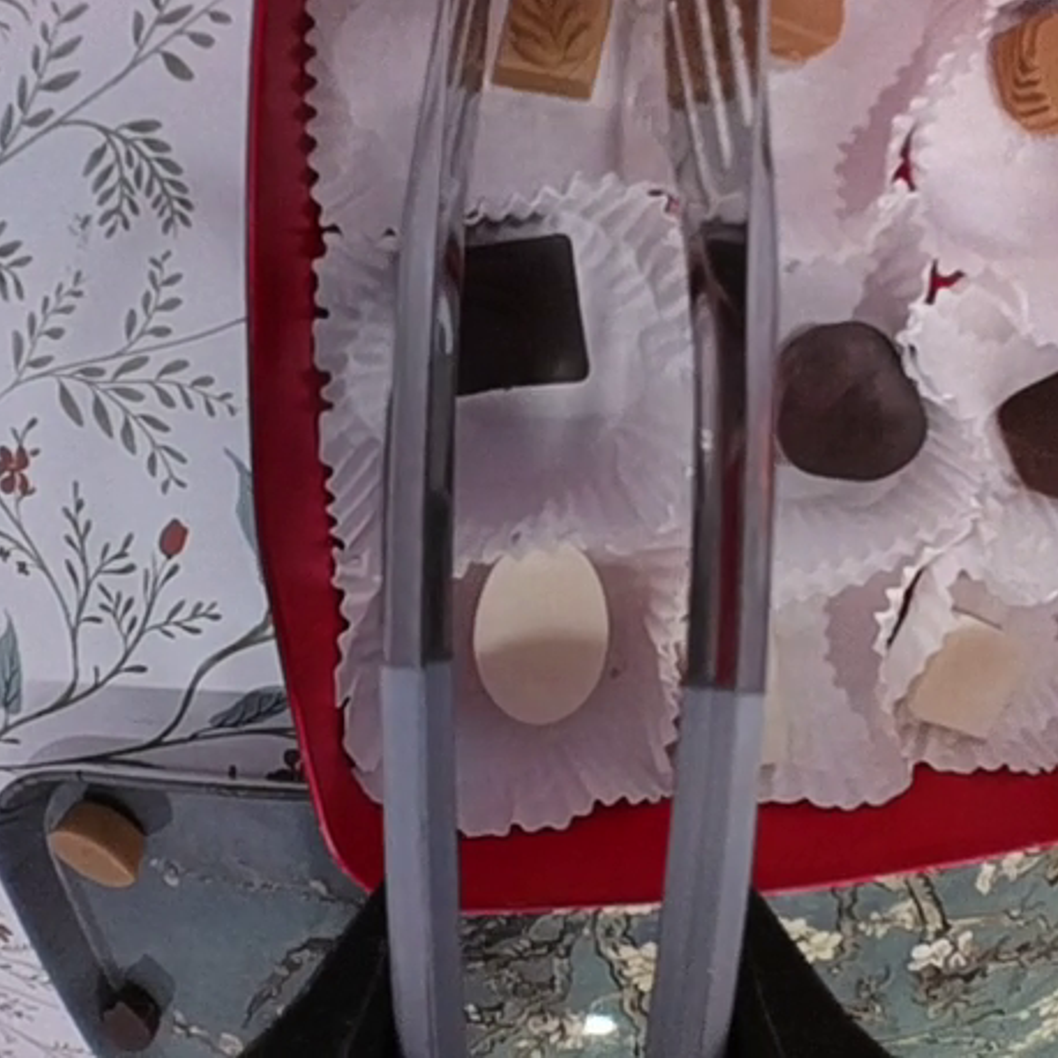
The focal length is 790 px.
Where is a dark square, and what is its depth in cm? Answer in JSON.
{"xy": [518, 308], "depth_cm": 14.0}
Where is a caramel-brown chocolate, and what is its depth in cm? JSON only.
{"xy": [555, 31], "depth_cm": 12.5}
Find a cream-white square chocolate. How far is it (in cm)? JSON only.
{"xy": [962, 694], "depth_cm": 16.6}
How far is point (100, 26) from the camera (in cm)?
13.5
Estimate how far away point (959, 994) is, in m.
0.218
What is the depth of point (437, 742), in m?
0.062
